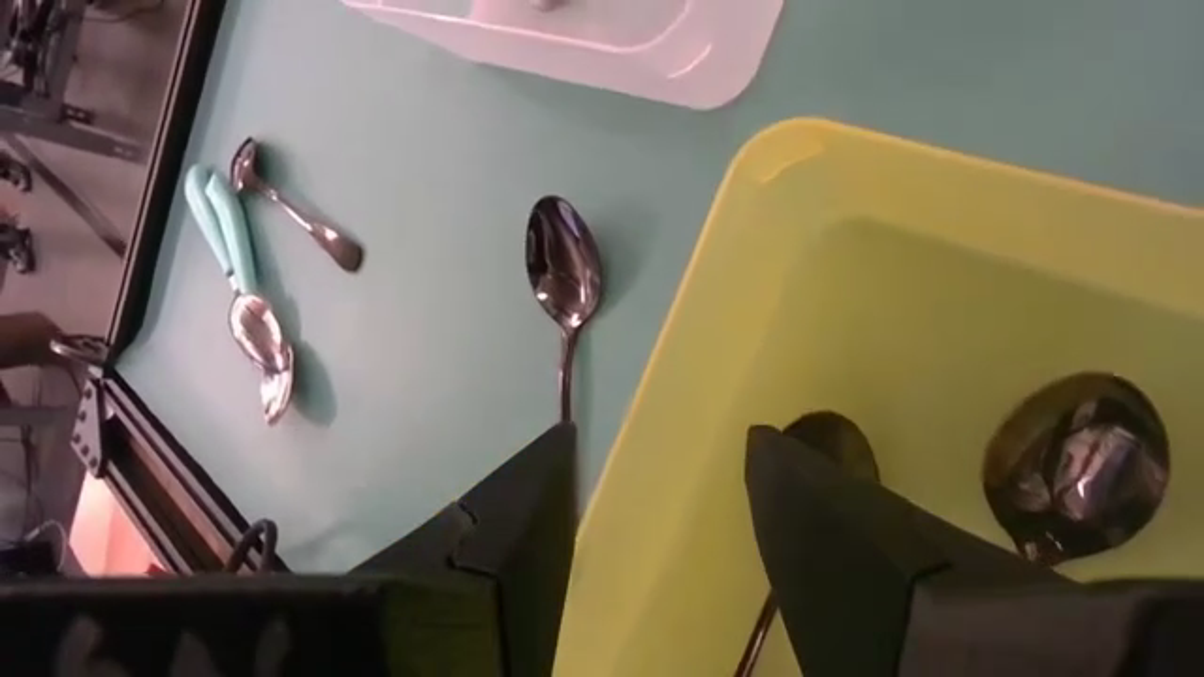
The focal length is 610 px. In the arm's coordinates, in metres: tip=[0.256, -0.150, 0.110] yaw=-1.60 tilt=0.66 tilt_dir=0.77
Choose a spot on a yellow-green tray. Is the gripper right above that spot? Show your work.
Yellow-green tray: at (1054, 245)
Where the gripper would land: (799, 426)
Gap right in the picture ≈ 0.072 m
Gap up in the picture ≈ 0.049 m
Picture right, in the arm's axes = (cos(yaw), sin(yaw)) = (cos(-1.60), sin(-1.60)) = (-0.029, -1.000)
Picture up, in the arm's axes = (-sin(yaw), cos(yaw)) = (1.000, -0.029)
Move = gap right * picture right + gap up * picture up = 0.072 * (-0.029, -1.000) + 0.049 * (1.000, -0.029) = (0.047, -0.073) m
New position = tip + move = (0.256, -0.150) + (0.047, -0.073) = (0.303, -0.223) m
Distance to move = sqrt(0.047^2 + (-0.073)^2) = 0.087 m
Lined up (within 0.02 m)? 0.087 >= 0.02, so no
